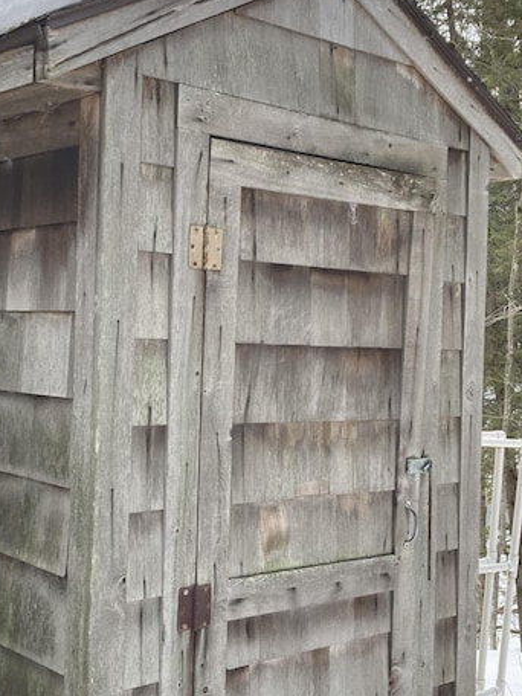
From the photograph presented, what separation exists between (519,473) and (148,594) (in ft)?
8.05

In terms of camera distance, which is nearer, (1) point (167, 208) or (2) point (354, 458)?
(1) point (167, 208)

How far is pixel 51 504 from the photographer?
8.23 ft

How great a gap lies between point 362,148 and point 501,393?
27.4 ft

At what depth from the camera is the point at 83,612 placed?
93.0 inches

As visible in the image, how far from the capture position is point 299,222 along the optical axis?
282 cm

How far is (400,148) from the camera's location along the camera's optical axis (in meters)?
3.13

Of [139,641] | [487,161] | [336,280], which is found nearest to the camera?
[139,641]

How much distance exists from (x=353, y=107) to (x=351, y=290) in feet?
1.78

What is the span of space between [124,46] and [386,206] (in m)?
1.06

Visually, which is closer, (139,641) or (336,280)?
(139,641)

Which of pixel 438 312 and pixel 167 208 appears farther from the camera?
pixel 438 312

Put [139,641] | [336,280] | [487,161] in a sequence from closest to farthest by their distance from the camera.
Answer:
[139,641] → [336,280] → [487,161]

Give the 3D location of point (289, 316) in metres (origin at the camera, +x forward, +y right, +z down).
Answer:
(2.81, 0.08, -0.09)

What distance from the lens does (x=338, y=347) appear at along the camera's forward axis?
2.96 m

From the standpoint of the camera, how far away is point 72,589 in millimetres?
2398

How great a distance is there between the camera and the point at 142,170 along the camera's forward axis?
2439mm

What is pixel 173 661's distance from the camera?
2514 millimetres

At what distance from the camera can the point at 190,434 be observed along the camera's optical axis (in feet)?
8.35

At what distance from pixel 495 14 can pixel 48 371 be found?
374 inches

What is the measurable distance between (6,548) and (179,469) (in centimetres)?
56

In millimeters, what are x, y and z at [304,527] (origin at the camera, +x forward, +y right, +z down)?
(2885, 126, 524)

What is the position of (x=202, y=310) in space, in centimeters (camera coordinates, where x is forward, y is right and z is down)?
(256, -15, -10)
